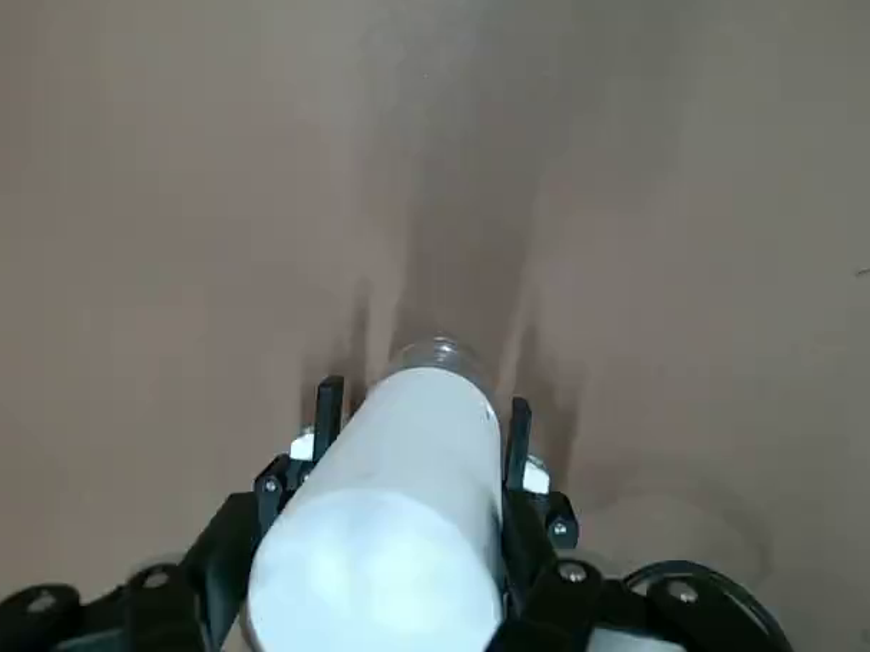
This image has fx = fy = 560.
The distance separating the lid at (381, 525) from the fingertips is 0.040 metres.
